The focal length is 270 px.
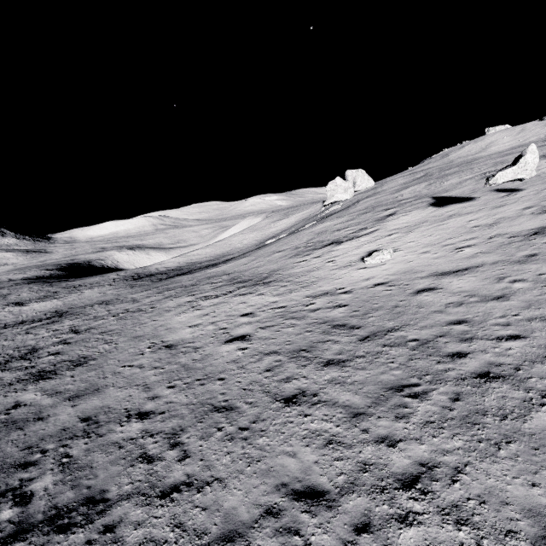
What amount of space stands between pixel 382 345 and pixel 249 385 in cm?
534

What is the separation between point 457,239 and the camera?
58.2ft

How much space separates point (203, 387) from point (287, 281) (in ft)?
38.8

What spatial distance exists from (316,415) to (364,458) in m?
1.89

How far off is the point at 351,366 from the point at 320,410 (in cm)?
223

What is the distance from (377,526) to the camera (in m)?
5.24

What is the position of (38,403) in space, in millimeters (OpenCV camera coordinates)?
(-11306, 6322, 13180)

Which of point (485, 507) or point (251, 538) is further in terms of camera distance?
point (251, 538)

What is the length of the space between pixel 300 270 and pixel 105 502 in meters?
18.2

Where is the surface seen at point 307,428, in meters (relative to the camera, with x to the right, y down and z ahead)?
(0.99, 4.48, 7.86)

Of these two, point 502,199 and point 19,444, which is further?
point 502,199

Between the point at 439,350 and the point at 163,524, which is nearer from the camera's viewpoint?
the point at 163,524

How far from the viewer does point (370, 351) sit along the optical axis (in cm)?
1041

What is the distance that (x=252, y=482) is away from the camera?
265 inches

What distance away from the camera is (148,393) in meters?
11.8

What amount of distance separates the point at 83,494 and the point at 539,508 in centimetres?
1060

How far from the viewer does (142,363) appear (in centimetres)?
1491

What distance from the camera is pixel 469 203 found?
23469mm

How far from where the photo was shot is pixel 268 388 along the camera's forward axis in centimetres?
1002

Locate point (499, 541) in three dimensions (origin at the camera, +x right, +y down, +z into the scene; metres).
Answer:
(3.82, 4.52, 4.60)

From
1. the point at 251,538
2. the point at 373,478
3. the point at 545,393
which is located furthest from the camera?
the point at 545,393

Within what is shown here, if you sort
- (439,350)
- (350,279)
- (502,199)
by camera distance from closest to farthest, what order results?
(439,350) → (350,279) → (502,199)

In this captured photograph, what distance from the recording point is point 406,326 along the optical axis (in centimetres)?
1123
